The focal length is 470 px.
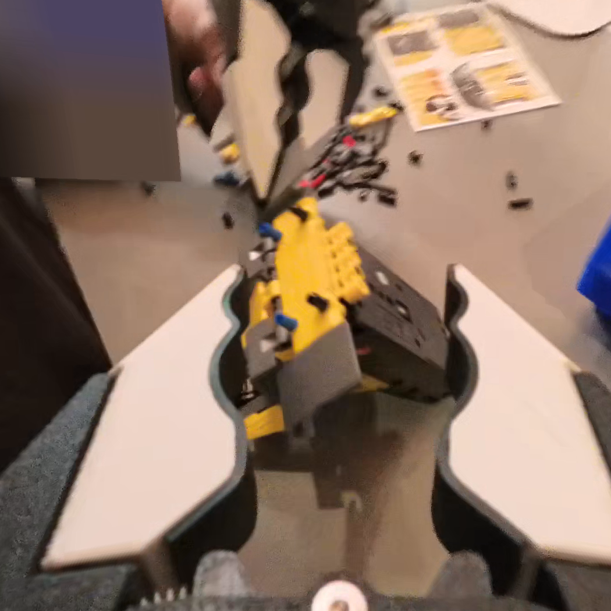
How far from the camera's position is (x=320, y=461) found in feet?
0.853

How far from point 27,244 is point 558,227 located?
363mm

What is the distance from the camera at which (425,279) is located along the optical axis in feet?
1.034

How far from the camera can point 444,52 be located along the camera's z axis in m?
0.459

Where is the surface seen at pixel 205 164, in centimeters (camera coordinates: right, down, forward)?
(-8.2, -12.1, 41.9)

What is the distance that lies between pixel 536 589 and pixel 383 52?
1.674ft

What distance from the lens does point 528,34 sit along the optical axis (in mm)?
458

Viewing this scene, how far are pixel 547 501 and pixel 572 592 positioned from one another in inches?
0.50

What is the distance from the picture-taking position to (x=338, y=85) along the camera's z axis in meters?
0.256

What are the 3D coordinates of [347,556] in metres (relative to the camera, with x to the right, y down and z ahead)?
(0.023, 0.127, 0.231)

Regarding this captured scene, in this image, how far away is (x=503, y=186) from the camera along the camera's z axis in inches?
13.81

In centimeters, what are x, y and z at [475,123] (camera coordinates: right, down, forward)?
(15.1, -15.7, 39.6)

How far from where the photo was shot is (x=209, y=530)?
0.068 m

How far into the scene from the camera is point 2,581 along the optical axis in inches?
2.44

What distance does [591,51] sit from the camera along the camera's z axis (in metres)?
0.427
